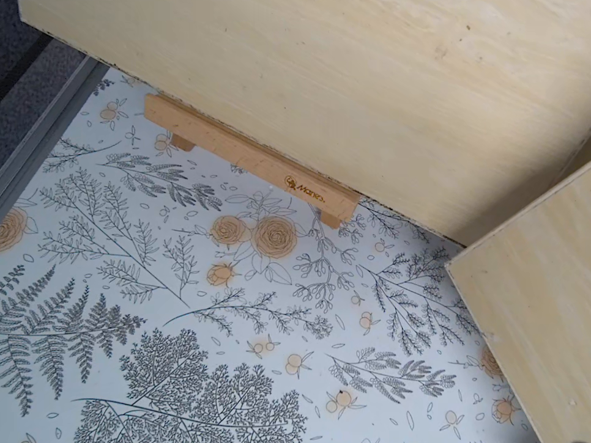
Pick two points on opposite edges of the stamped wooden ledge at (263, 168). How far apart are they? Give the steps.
Physical size ≈ 19.0 cm
Edges: (145, 109), (353, 214)
Size in pixels = sqrt((353 - 145)^2 + (214 - 109)^2) = 233 px
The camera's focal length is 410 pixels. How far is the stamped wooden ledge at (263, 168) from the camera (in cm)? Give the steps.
Distance from the camera = focal length * physical size / size in pixels = 410 * 19.0 / 233 = 33.4 cm
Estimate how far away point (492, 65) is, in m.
0.269
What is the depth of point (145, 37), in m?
0.327
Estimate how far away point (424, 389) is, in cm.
34.2
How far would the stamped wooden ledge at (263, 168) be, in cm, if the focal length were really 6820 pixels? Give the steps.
Distance from the camera = focal length * physical size / size in pixels = 6820 * 19.0 / 233 = 556.1 cm
